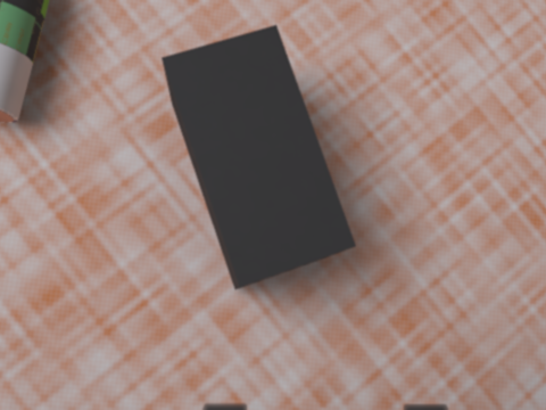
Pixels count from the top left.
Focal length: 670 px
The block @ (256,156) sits 0.190 m from the camera.
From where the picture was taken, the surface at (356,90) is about 0.243 m away.
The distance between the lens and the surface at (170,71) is 0.191 m.
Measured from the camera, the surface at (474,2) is 0.252 m away.
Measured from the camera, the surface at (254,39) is 0.195 m away.
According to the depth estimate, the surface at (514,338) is 0.235 m from the camera.
